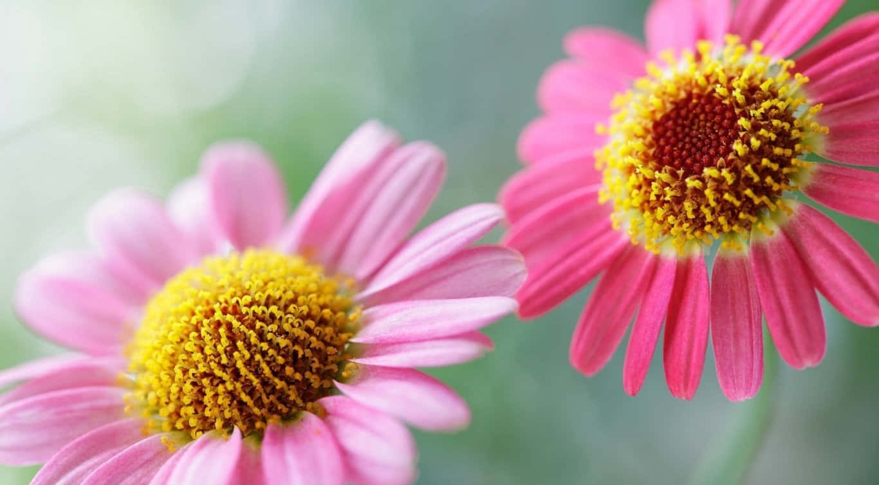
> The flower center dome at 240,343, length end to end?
17 mm
